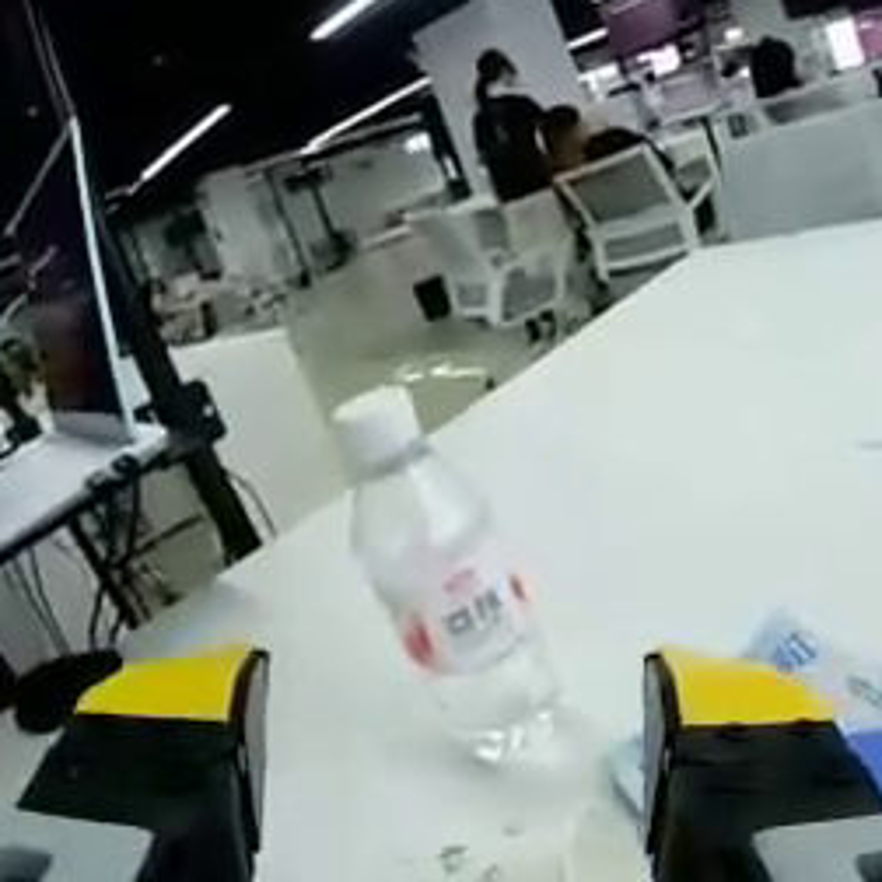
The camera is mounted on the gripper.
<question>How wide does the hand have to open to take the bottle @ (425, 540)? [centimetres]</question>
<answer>About 5.2 centimetres</answer>
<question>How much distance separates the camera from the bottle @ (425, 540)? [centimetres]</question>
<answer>About 27.5 centimetres</answer>
